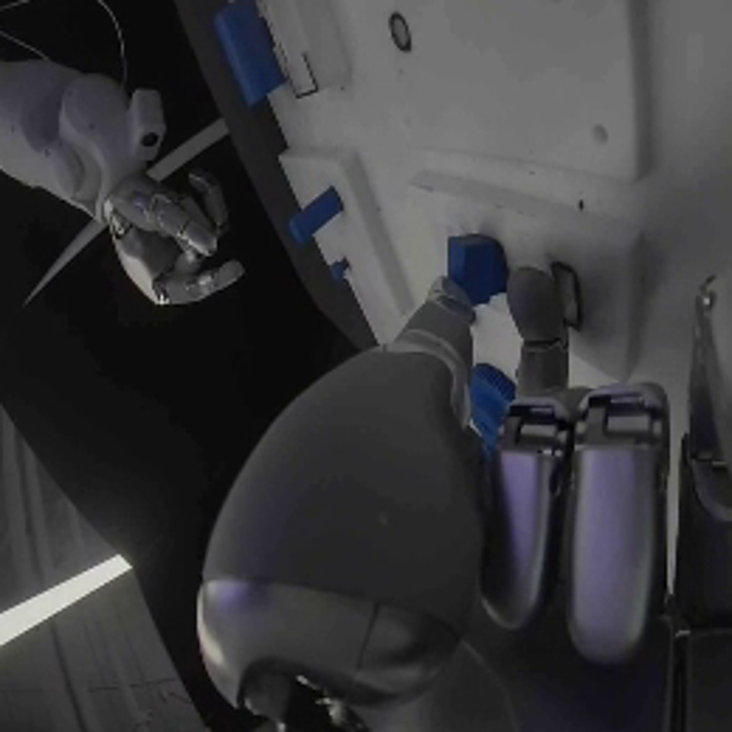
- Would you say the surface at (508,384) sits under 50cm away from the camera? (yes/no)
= yes
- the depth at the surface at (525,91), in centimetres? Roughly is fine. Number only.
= 9
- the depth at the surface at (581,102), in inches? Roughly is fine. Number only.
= 3
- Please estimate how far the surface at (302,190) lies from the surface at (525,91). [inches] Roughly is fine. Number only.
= 10
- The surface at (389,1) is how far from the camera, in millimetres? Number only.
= 116
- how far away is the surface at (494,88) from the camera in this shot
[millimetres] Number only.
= 99
